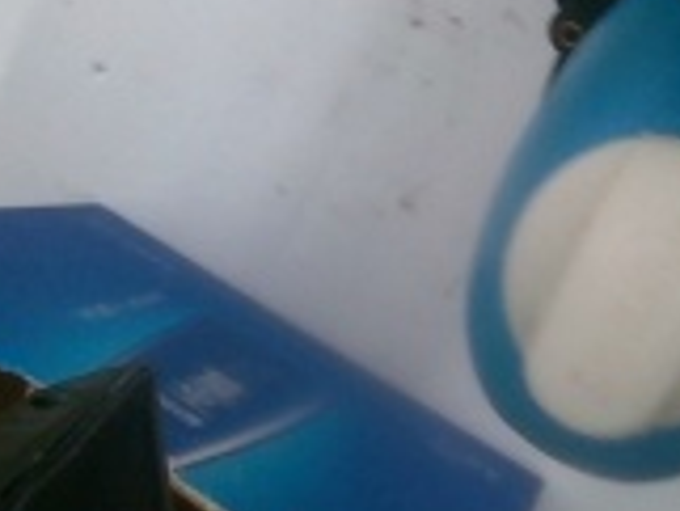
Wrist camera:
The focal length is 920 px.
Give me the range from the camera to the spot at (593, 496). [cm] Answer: Roughly 39.4 cm from the viewpoint.
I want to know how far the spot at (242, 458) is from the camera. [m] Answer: It's 0.300 m away.
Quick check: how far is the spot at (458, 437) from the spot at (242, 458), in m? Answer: They're about 0.128 m apart.
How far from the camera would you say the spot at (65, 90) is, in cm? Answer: It's 45.6 cm away.
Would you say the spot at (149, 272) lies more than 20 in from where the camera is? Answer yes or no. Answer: no
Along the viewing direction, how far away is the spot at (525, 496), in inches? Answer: 14.7 in or so.
